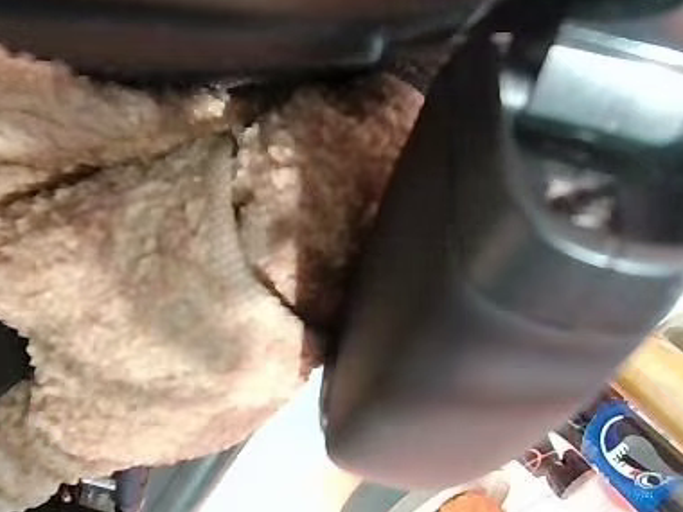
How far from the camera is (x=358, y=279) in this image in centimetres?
8.2

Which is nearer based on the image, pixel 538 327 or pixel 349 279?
pixel 538 327

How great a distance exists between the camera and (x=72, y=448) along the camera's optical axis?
10.4 cm

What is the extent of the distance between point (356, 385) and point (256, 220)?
0.030 meters

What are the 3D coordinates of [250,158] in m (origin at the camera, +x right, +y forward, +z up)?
(-0.014, 0.082, 0.015)

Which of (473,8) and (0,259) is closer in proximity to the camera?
(473,8)

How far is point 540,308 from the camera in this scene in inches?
2.21

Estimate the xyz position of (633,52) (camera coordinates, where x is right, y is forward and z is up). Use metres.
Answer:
(0.027, 0.053, 0.019)

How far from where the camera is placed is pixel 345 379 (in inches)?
3.45

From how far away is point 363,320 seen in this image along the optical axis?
0.262 feet

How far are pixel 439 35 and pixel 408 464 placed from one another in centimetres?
6.5

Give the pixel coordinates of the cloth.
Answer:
[106,259]

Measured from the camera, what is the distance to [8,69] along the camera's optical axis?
0.079m

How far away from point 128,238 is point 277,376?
0.035 meters

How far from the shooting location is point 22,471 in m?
0.111

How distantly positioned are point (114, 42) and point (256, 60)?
0.63 inches

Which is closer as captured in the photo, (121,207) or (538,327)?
(538,327)

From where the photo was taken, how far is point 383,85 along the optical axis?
0.084 meters
